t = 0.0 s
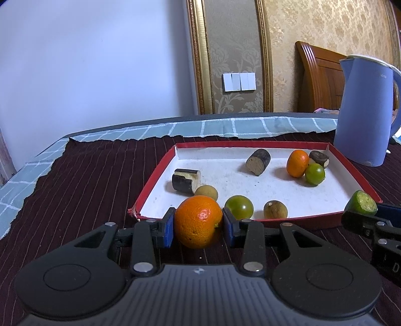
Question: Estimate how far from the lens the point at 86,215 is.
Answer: It's 251 mm away.

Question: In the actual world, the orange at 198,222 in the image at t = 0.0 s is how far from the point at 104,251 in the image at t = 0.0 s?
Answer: About 70 mm.

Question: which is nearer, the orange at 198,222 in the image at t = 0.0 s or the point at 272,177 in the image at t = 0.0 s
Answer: The orange at 198,222 in the image at t = 0.0 s, I think.

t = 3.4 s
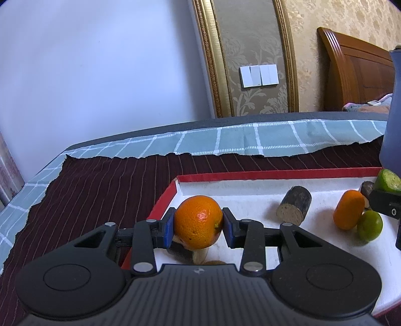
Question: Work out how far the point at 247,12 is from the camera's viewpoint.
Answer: Roughly 555 mm from the viewpoint.

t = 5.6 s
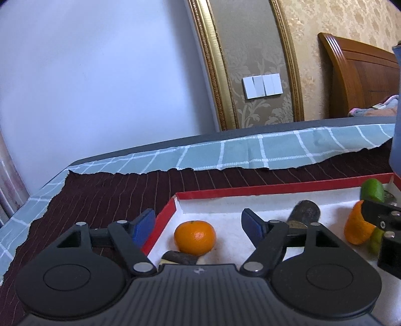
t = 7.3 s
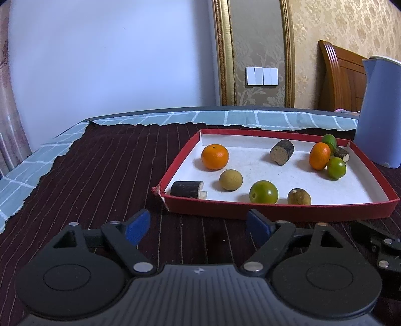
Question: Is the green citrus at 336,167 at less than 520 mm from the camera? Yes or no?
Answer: yes

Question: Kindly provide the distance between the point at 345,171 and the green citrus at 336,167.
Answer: I'd say 18 mm.

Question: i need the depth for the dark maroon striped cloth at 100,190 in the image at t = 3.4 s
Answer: The dark maroon striped cloth at 100,190 in the image at t = 3.4 s sits about 326 mm away.

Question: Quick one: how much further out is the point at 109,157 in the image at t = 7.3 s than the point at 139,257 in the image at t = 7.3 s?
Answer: 303 mm, approximately.

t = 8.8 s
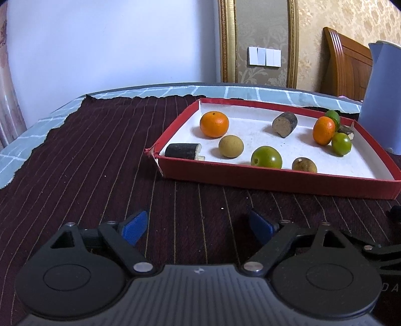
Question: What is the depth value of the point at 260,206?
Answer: Close to 169 mm.

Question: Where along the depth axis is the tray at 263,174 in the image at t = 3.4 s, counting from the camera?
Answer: It's 229 mm away.

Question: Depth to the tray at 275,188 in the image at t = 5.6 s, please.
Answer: Somewhere near 208 mm.

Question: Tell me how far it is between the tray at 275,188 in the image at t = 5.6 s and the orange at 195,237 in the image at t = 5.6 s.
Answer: My estimate is 110 mm.

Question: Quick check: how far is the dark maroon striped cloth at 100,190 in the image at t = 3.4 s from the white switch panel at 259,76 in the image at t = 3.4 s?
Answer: approx 702 mm

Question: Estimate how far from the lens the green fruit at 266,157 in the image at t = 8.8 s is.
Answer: The camera is 182 mm from the green fruit at 266,157 in the image at t = 8.8 s.

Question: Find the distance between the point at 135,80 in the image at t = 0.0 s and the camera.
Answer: I'd estimate 814 mm.

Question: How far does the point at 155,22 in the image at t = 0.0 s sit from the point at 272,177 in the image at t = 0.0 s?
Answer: That's roughly 877 mm.

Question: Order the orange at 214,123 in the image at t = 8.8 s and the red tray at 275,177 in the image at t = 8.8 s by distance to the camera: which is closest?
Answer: The red tray is in front.

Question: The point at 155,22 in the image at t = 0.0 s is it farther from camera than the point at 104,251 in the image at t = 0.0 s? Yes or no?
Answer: yes

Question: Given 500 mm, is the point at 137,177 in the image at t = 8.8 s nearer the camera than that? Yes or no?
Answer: yes

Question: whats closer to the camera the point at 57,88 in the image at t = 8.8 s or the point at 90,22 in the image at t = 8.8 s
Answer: Pretty sure it's the point at 90,22 in the image at t = 8.8 s.

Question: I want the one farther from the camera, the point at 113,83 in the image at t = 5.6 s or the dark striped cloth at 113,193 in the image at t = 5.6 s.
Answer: Looks like the point at 113,83 in the image at t = 5.6 s.

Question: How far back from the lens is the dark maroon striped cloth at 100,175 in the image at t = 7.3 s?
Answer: About 312 mm.

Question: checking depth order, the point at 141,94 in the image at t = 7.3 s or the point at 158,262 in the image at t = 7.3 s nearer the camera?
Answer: It looks like the point at 158,262 in the image at t = 7.3 s is nearer.

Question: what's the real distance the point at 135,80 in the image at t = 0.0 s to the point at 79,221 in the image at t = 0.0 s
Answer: About 776 mm, straight-line.

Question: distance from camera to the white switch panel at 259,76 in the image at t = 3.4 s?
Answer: I'd estimate 684 mm.

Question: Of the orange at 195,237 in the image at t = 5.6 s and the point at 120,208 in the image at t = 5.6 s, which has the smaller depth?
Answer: The orange at 195,237 in the image at t = 5.6 s is nearer.

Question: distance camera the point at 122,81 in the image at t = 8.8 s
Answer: Depth: 828 mm.

